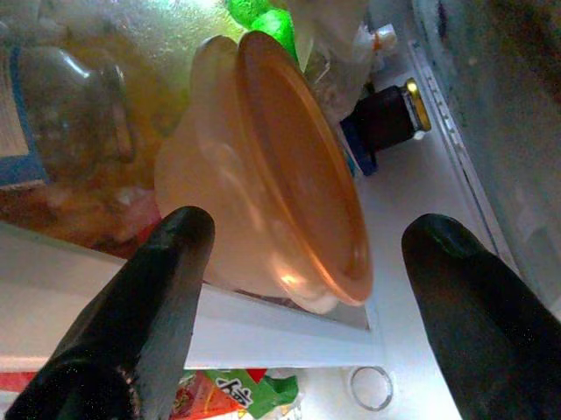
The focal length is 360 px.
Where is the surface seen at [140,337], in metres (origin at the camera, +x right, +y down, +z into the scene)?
(-0.024, 0.022, 0.061)

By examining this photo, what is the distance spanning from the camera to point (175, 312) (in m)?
0.074

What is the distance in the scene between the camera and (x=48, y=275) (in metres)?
0.087

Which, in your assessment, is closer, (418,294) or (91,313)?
(91,313)

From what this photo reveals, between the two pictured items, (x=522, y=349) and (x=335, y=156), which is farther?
(x=335, y=156)

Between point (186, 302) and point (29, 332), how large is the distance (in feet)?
0.114

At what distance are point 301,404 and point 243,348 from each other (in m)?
0.370

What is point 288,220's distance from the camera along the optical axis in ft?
0.422

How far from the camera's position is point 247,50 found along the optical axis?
0.151 meters

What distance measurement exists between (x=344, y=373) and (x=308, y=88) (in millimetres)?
355

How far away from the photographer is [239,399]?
0.383m

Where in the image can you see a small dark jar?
[386,118]

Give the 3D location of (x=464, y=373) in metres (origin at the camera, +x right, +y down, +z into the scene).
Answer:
(0.037, 0.034, 0.073)

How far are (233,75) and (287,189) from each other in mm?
48

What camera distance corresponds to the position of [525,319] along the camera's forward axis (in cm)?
6.1

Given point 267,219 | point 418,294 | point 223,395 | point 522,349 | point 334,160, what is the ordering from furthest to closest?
point 223,395
point 334,160
point 267,219
point 418,294
point 522,349

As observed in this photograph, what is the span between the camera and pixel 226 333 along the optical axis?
0.477 feet

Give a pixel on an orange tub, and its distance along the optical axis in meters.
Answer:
(280, 175), 0.128 meters

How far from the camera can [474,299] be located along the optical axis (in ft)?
0.227
